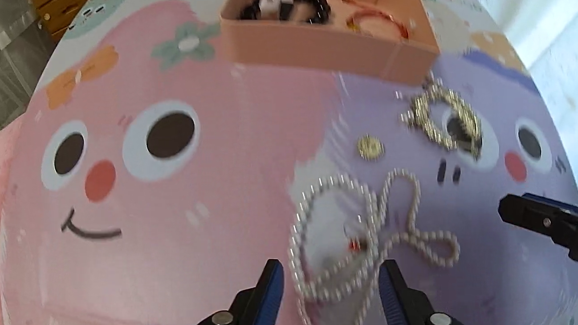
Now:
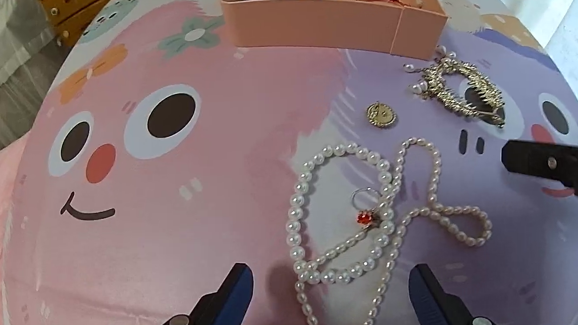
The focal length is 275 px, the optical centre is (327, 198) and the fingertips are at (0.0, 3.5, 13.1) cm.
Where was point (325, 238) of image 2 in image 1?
[320, 262]
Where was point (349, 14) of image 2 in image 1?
[347, 44]
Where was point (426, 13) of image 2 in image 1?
[420, 48]
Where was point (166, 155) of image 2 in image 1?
[168, 178]
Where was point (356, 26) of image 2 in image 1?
[353, 54]
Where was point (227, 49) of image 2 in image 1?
[224, 64]
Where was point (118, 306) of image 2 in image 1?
[132, 321]
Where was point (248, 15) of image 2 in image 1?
[248, 37]
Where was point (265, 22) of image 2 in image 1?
[264, 44]
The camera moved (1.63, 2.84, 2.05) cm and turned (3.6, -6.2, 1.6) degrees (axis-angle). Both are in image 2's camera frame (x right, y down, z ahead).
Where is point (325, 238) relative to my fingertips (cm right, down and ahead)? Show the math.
In image 1: (320, 262)
Lens distortion: small
Corrected for the turn = (320, 262) rotated by (-3.6, 6.2, -1.6) degrees = (352, 281)
Shift in y = 281 − 238 = 43 px
Pixels from centre = 281 − 198 = 83 px
Depth = (focal length × move down − pixels from centre × move ahead) / shift = (275 × 2.84 − 83 × 2.05) / 43 = (781 − 170.15) / 43 = 610.85 / 43 = 14.2 cm
Right of the camera = (x − centre x) × depth / focal length = (325 − 327) × 14.2 / 275 = -0.1 cm
Down from the camera = (y − centre y) × depth / focal length = (238 − 198) × 14.2 / 275 = 2.1 cm
Offset = (right, down, depth) − fingertips = (-0.1, 2.1, 14.2) − (0.0, 3.5, 13.1) = (-0.1, -1.4, 1.1) cm
Would the fingertips close on that exact spot? maybe
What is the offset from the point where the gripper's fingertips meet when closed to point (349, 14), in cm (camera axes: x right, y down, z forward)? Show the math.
In image 1: (347, 44)
Lens distortion: too large to triangulate
Depth by eye ≈ 16.9 cm
Right of the camera ≈ 1.6 cm
Down from the camera ≈ -13.5 cm
Offset = (right, down, depth) − fingertips = (1.6, -13.5, 16.9) − (0.0, 3.5, 13.1) = (1.6, -17.0, 3.8) cm
Would the fingertips close on that exact spot? no
